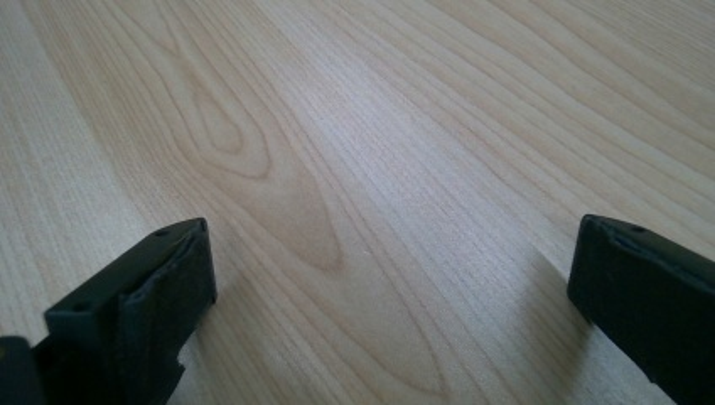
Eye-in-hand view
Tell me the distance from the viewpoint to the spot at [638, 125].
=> approximately 12.0 cm
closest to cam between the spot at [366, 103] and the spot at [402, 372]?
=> the spot at [402, 372]
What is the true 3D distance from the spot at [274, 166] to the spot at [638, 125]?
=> approximately 11.9 cm
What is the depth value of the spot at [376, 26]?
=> approximately 14.2 cm
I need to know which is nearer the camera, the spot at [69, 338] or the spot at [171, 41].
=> the spot at [69, 338]
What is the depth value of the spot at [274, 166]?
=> approximately 11.3 cm
